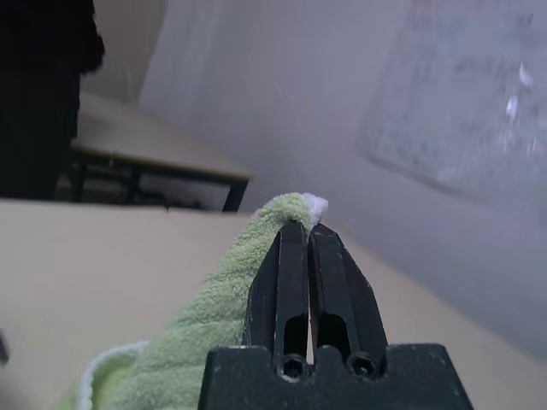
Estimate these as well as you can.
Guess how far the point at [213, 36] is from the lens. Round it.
78in.
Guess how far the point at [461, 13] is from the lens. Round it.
42in.
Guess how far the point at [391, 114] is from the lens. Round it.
49in.
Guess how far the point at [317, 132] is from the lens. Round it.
58in.
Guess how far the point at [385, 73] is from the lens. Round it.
49in.
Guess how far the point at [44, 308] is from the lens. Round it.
16in.
